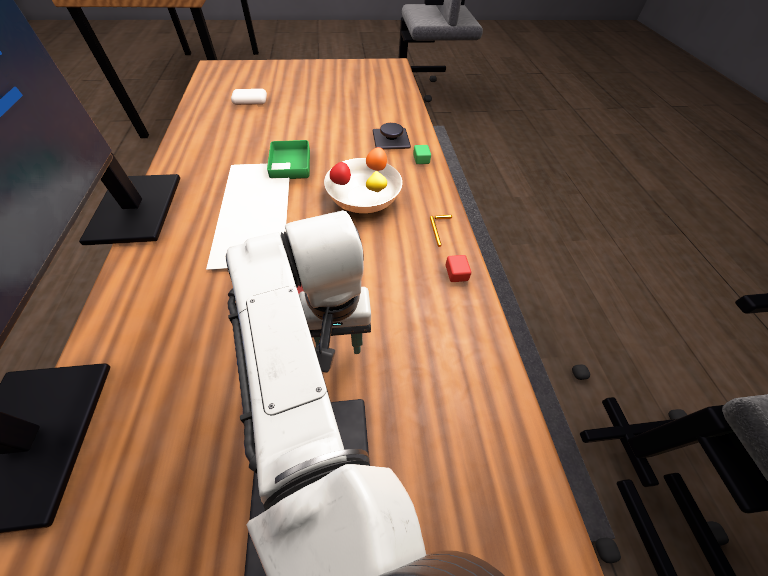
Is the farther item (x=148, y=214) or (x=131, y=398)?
(x=148, y=214)

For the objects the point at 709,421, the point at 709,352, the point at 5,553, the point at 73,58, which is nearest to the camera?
the point at 5,553

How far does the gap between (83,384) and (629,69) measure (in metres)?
4.365

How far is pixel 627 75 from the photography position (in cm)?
309.9

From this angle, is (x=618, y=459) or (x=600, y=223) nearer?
(x=618, y=459)

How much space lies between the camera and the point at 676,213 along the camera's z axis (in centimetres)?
198.8

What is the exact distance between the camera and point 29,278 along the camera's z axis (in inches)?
18.83

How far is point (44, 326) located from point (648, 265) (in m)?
2.762

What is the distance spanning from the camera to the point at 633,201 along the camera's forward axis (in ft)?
6.692

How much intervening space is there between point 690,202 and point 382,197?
7.266 feet

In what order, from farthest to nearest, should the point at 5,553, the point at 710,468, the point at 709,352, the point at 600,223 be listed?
the point at 600,223, the point at 709,352, the point at 710,468, the point at 5,553

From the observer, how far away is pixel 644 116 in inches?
104.69

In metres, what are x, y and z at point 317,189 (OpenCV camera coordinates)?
(-0.164, -0.243, 0.853)

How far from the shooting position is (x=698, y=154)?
7.763 feet

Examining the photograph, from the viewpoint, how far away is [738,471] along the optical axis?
0.823 meters

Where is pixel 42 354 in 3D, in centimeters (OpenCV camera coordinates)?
(-133.6, 26.0, 135.3)

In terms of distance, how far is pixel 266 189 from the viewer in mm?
837

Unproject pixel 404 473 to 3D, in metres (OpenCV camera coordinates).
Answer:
(0.029, 0.262, 0.488)

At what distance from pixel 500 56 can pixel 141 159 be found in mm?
3148

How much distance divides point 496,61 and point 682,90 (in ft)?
5.192

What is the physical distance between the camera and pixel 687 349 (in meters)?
1.463

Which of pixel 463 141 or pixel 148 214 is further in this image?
pixel 463 141

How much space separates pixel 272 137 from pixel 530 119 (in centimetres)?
227.7
